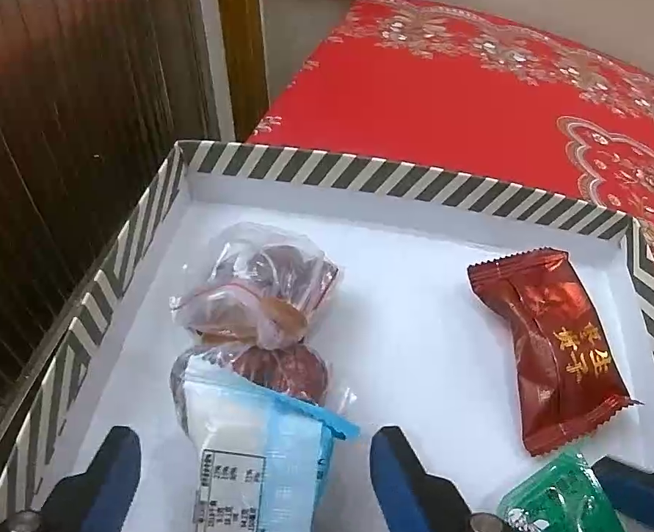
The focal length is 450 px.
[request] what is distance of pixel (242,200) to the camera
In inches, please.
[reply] Around 8.3 in.
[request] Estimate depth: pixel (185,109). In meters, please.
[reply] 0.585 m or so.
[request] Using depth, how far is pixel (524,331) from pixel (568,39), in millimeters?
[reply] approx 599 mm
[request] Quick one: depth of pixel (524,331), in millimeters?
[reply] Estimated at 153 mm.
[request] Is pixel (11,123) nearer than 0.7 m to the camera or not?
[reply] yep
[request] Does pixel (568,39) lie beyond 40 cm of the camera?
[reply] yep
